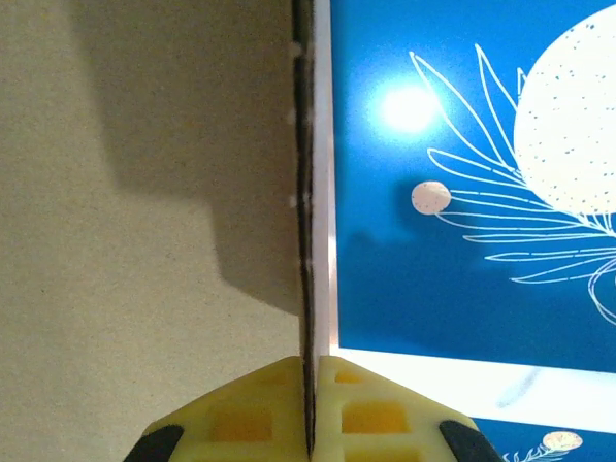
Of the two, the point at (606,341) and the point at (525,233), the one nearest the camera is the point at (525,233).
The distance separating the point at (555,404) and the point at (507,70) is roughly 44.1 cm.
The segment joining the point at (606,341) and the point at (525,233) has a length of 18.2 cm.
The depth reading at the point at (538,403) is 52.5 cm.
